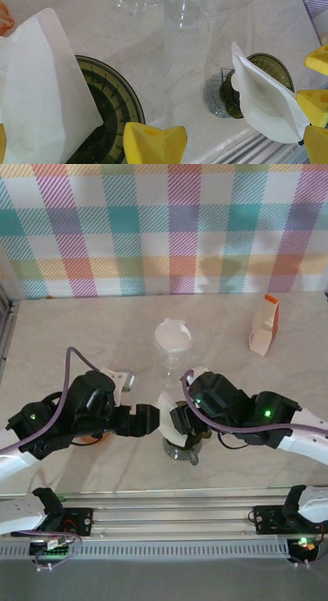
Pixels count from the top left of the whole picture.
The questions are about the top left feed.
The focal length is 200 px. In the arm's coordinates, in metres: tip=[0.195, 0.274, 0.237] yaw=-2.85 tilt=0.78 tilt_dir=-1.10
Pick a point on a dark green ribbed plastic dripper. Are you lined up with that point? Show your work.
Dark green ribbed plastic dripper: pixel (118, 104)
Spot straight below the gripper: (87, 125)
Offset right in the picture: about 0.033 m
Offset up in the picture: about 0.018 m
Picture right, in the arm's axes = (cos(yaw), sin(yaw)) = (cos(-2.85), sin(-2.85)) = (-0.958, -0.287)
Picture up, in the arm's axes = (-sin(yaw), cos(yaw)) = (0.287, -0.958)
Move = offset right * picture right + offset up * picture up = 0.033 * (-0.958, -0.287) + 0.018 * (0.287, -0.958) = (-0.026, -0.027) m
Goal = tip + move = (0.195, 0.274) + (-0.026, -0.027) = (0.169, 0.247) m
Length of the move = sqrt((-0.026)^2 + (-0.027)^2) = 0.037 m
Lined up (within 0.02 m)? 0.037 >= 0.02, so no
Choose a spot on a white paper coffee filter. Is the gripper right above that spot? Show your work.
White paper coffee filter: pixel (37, 104)
Spot straight below the gripper: (87, 125)
Offset right in the picture: about -0.022 m
Offset up in the picture: about 0.016 m
Picture right, in the arm's axes = (cos(yaw), sin(yaw)) = (cos(-2.85), sin(-2.85)) = (-0.958, -0.287)
Picture up, in the arm's axes = (-sin(yaw), cos(yaw)) = (0.287, -0.958)
Move = offset right * picture right + offset up * picture up = -0.022 * (-0.958, -0.287) + 0.016 * (0.287, -0.958) = (0.026, -0.009) m
Goal = tip + move = (0.195, 0.274) + (0.026, -0.009) = (0.221, 0.265) m
Length of the move = sqrt(0.026^2 + (-0.009)^2) = 0.028 m
Lined up (within 0.02 m)? 0.028 >= 0.02, so no
